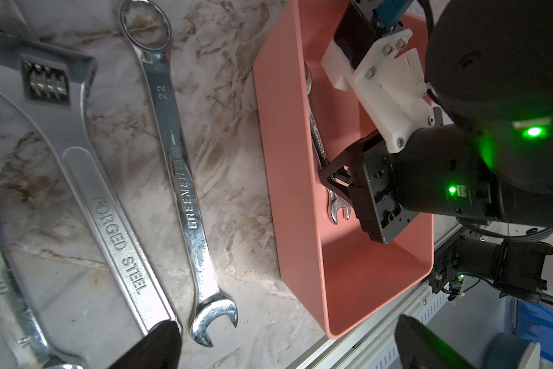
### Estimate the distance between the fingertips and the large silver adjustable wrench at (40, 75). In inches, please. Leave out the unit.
7.4

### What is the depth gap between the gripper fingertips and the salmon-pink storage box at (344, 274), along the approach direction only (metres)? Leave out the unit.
0.131

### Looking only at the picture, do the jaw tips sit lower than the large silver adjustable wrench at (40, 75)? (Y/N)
Y

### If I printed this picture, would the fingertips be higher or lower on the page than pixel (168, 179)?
lower

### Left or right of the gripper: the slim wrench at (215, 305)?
left

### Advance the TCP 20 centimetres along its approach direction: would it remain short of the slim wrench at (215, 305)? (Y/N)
N

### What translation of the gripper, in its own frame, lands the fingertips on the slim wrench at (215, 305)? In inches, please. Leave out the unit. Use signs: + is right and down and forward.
[-2.6, 3.3, 3.2]

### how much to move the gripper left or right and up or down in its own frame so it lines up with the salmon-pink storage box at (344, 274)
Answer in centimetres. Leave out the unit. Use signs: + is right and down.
[6.4, 9.7]

